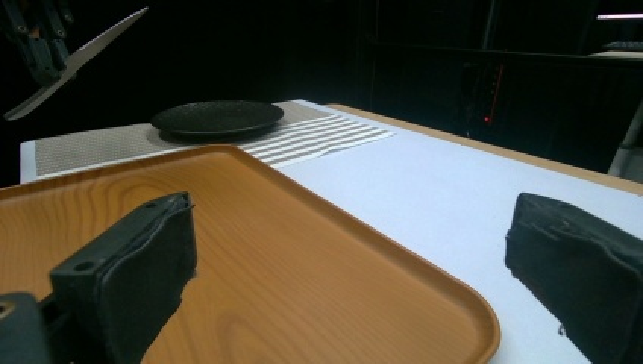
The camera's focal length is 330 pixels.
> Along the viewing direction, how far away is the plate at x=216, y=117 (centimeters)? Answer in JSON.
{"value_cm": 57}
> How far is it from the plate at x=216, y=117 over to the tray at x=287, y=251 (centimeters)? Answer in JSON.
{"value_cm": 39}
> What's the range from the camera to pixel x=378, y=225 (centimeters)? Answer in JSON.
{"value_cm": 29}
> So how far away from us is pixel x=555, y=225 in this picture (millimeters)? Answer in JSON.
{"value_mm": 72}
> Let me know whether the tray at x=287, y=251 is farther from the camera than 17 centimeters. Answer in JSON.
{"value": true}
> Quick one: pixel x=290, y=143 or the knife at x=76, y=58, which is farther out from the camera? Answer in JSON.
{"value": "pixel x=290, y=143"}
